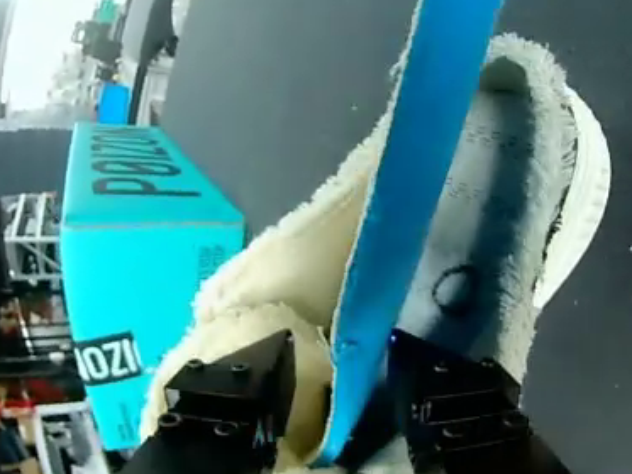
The z-distance from the camera to pixel (605, 43) is 3.4 in.
The distance of pixel (114, 449) from pixel (112, 31) is about 187.8 in.
For pixel (615, 188) versus pixel (80, 65), closer to the camera is pixel (615, 188).
The photo places pixel (114, 449) at a depth of 12.3 in.
For pixel (173, 249) versus pixel (112, 31), the deeper object is pixel (112, 31).
The vector from pixel (158, 173) to pixel (80, 65) has a length of 187.6 in.
In camera coordinates, pixel (158, 173) has a depth of 13.5 in.
